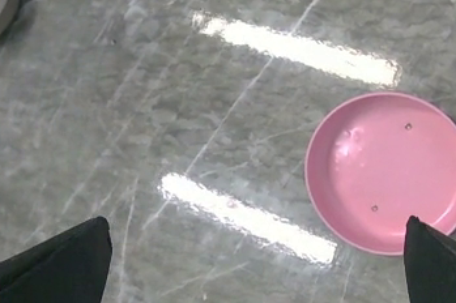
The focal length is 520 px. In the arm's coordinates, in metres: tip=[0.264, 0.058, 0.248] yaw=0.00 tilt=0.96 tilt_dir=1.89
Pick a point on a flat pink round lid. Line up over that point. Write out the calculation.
Flat pink round lid: pixel (390, 174)
Where the gripper would land: (406, 197)
Offset right in the picture ≈ -0.010 m
Offset up in the picture ≈ 0.016 m
Picture right, in the arm's axes = (cos(yaw), sin(yaw)) = (cos(0.00), sin(0.00)) = (1.000, 0.000)
Picture up, in the arm's axes = (-sin(yaw), cos(yaw)) = (0.000, 1.000)
Move = offset right × picture right + offset up × picture up = -0.010 × (1.000, 0.000) + 0.016 × (0.000, 1.000) = (-0.010, 0.016) m
Target = tip + move = (0.264, 0.058) + (-0.010, 0.016) = (0.254, 0.074) m
Length of the move = √((-0.010)² + 0.016²) = 0.019 m
Lined up before the move (within 0.02 m)? 0.019 < 0.02, so yes
